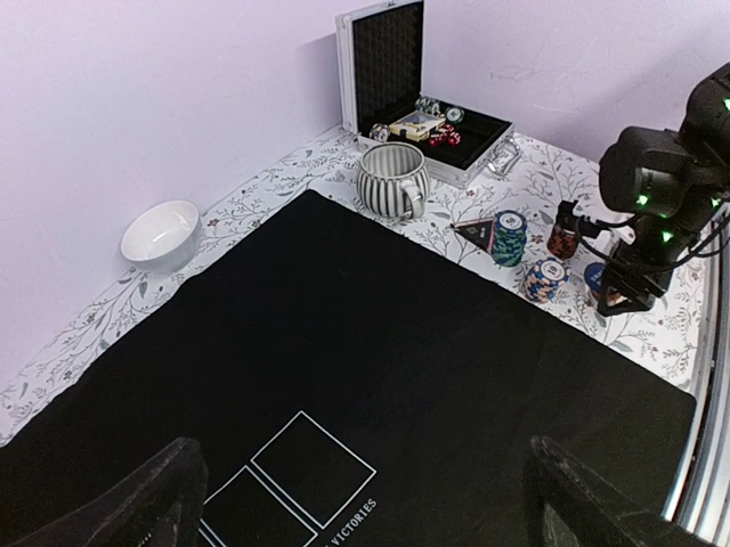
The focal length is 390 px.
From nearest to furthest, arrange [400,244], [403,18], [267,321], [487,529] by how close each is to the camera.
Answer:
[487,529], [267,321], [400,244], [403,18]

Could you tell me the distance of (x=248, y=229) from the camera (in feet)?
1.785

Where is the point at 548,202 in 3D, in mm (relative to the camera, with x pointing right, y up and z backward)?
(277, 98, -529)

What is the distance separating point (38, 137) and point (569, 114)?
843 millimetres

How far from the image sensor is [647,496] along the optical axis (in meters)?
0.251

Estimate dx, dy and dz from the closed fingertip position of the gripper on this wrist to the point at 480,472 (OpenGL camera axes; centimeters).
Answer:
(10.5, -12.9, -20.6)

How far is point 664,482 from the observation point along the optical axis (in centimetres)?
25.4

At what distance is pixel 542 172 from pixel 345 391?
0.468 m

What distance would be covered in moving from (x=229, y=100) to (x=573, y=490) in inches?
23.81

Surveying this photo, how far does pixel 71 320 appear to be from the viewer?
18.04 inches

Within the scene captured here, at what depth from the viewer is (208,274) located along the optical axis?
491 millimetres

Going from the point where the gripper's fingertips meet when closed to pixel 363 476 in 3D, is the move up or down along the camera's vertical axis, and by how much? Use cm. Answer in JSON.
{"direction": "down", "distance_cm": 13.3}

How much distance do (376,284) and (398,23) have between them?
440 mm

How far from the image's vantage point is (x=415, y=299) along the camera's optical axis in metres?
0.434

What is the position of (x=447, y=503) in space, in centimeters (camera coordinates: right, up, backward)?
(7.3, -20.1, -28.6)

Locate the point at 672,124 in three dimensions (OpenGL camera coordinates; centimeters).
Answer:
(53.5, 24.7, -49.1)

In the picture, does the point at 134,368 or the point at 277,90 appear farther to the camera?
the point at 277,90

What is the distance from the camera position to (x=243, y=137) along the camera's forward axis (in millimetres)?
583

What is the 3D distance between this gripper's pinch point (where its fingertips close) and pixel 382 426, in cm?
26.5

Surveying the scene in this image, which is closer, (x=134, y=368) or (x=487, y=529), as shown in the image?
(x=487, y=529)

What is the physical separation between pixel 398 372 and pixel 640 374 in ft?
0.877

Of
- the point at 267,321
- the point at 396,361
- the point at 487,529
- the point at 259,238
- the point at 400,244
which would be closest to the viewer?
the point at 487,529

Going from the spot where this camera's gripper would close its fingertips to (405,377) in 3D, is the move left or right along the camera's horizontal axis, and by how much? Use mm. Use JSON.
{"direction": "right", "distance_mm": 43}

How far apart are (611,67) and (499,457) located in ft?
2.082

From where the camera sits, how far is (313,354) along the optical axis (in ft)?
1.308

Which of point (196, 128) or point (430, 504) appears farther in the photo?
point (196, 128)

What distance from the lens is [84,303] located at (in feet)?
1.545
